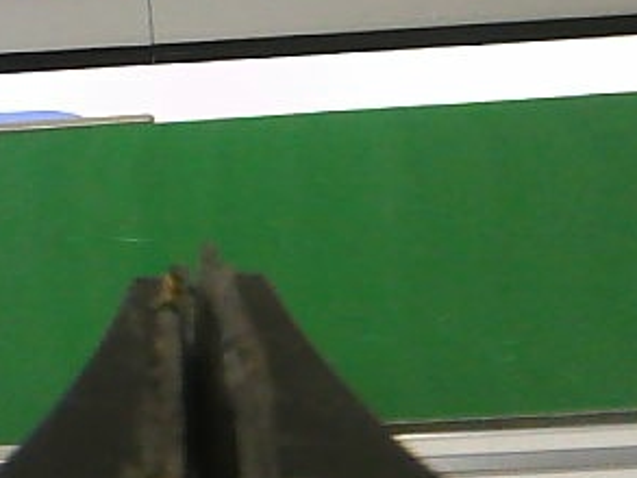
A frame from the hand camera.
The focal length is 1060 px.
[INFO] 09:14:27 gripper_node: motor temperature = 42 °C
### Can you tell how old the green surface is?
No, I can't tell its age from a photo.

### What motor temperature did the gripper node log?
The logged motor temperature was 42 °C.

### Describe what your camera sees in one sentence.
A wide, flat green surface fills most of the view, with a white strip and a black band beyond it, part of a blue object at the left, and the dark, worn jaws of my gripper in the foreground.

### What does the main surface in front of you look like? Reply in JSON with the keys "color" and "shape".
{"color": "green", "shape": "flat"}

### If I'm looking through this camera, how far away is the green belt at (409, 257) (inches)? Return JSON.
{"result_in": 12.1}

